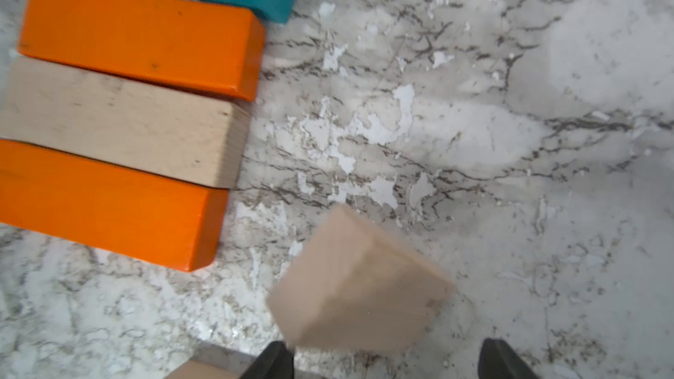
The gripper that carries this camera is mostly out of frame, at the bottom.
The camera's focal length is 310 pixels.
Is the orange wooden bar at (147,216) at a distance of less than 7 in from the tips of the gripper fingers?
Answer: yes
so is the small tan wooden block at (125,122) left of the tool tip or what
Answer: yes
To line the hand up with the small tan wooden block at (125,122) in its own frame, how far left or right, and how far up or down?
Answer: In the gripper's own frame, pointing the fingers straight at the small tan wooden block at (125,122) calls for a shift of 9 cm to the left and 6 cm up.
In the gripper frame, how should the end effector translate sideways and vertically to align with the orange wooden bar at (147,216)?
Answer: The sideways and vertical offset from the gripper's axis to the orange wooden bar at (147,216) is 8 cm to the left and 3 cm up.
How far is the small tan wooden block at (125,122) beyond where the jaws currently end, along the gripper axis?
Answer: The small tan wooden block at (125,122) is 4 cm ahead.
